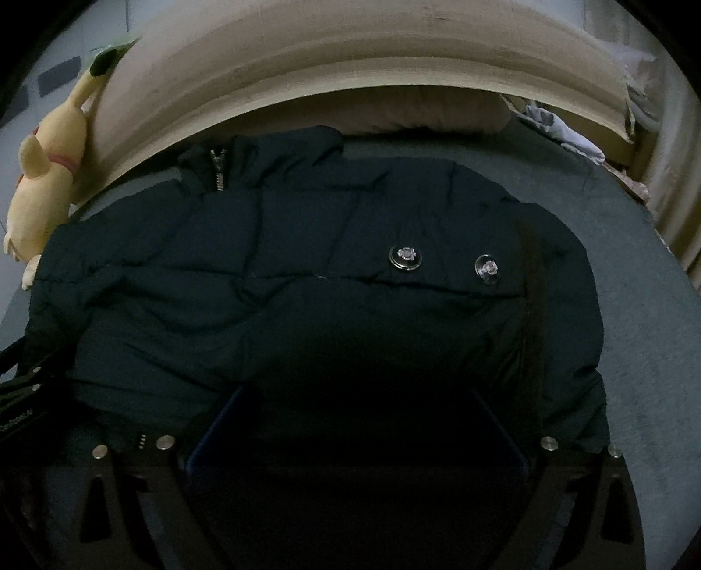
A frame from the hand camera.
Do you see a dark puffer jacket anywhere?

yes

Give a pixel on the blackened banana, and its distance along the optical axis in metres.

I can't answer that: there isn't a blackened banana in the photo.

